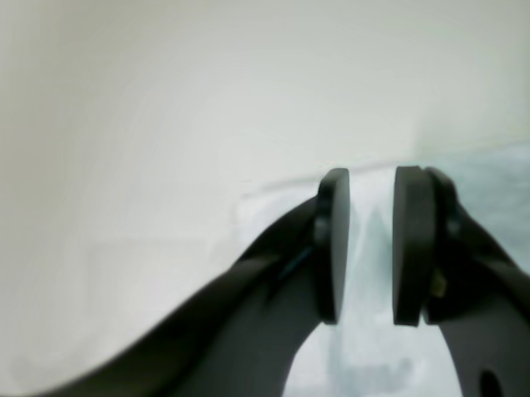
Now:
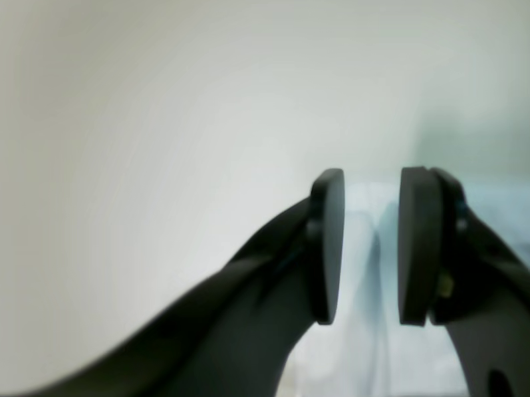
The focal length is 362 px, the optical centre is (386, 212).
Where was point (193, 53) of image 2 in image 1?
[200, 156]
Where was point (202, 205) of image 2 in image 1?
[162, 303]
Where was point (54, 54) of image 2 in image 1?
[57, 115]
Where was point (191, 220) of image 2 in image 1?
[146, 314]
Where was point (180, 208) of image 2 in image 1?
[138, 300]
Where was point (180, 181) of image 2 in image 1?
[147, 274]
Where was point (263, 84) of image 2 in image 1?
[259, 203]
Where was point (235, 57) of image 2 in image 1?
[240, 171]
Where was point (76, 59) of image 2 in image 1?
[78, 127]
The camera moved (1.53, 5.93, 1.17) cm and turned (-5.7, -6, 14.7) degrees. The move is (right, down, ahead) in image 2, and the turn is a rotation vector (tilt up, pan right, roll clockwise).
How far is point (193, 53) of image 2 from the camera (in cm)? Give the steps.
Same point in image 1: (200, 156)
Lens distortion: small
Without the rotation = (200, 156) rotated by (5.7, 6, -14.7) degrees = (231, 166)
Parallax in y = 166 − 53 = 113 px
Pixels from centre = 166 − 212 = -46 px
Depth = (focal length × move down − pixels from centre × move ahead) / parallax = (362 × 5.93 − (-46) × 1.17) / 113 = (2146.66 − (-53.82)) / 113 = 2200.48 / 113 = 19.5 cm
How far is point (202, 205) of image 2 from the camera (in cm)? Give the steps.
Same point in image 1: (162, 303)
Lens distortion: small
Without the rotation = (162, 303) rotated by (5.7, 6, -14.7) degrees = (239, 307)
Parallax in y = 307 − 205 = 102 px
Pixels from centre = 307 − 212 = 95 px
Depth = (focal length × move down − pixels from centre × move ahead) / parallax = (362 × 5.93 − 95 × 1.17) / 102 = (2146.66 − 111.15) / 102 = 2035.51 / 102 = 20.0 cm
